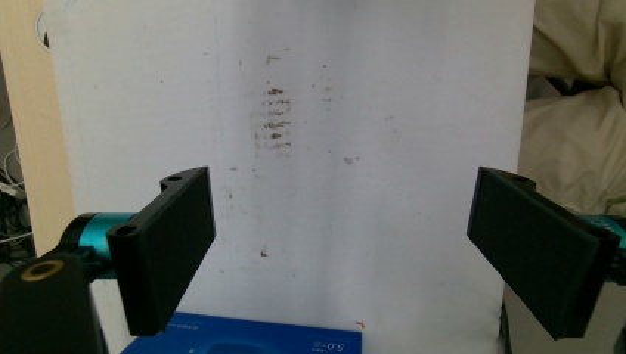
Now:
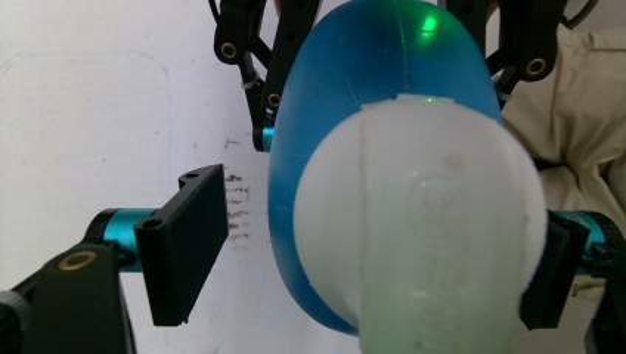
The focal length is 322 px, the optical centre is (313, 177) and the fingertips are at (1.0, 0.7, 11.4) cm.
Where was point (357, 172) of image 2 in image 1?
out of view
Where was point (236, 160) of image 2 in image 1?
[278, 74]
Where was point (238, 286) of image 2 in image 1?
[282, 190]
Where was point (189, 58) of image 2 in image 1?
out of view
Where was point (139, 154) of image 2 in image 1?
[191, 74]
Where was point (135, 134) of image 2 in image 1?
[186, 56]
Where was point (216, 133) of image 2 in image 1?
[258, 50]
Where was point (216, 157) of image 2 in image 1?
[259, 73]
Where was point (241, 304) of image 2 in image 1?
[285, 206]
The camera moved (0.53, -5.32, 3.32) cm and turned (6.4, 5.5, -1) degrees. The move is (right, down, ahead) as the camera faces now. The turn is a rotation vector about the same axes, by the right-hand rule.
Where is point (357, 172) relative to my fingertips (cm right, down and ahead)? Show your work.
Same point in image 1: out of view, so can't triangulate
Depth ≈ 5.3 cm
Right of the camera = (x − centre x) × depth / focal length = (357 − 313) × 5.3 / 322 = 0.7 cm
Down from the camera = (y − centre y) × depth / focal length = (172 − 177) × 5.3 / 322 = -0.1 cm
Offset = (right, down, depth) − fingertips = (0.7, -0.1, 5.3) − (1.0, 0.7, 11.4) = (-0.3, -0.8, -6.1) cm
Would closing now pinch that exact spot? no
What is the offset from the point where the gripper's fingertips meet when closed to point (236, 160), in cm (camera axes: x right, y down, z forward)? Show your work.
Same point in image 1: (278, 74)
Lens distortion: small
Corrected for the turn = (278, 74) rotated by (-6.4, -5.5, 1) degrees = (249, 110)
Parallax in y = 110 − 160 = -50 px
Pixels from centre = 110 − 177 = -67 px
Depth = (focal length × move down − pixels from centre × move ahead) / parallax = (322 × (-5.32) − (-67) × 3.32) / (-50) = (-1713.04 − (-222.44)) / (-50) = -1490.6 / (-50) = 29.8 cm
Right of the camera = (x − centre x) × depth / focal length = (236 − 313) × 29.8 / 322 = -7.1 cm
Down from the camera = (y − centre y) × depth / focal length = (160 − 177) × 29.8 / 322 = -1.6 cm
Offset = (right, down, depth) − fingertips = (-7.1, -1.6, 29.8) − (1.0, 0.7, 11.4) = (-8.1, -2.3, 18.4) cm
Would closing now pinch that exact spot? no
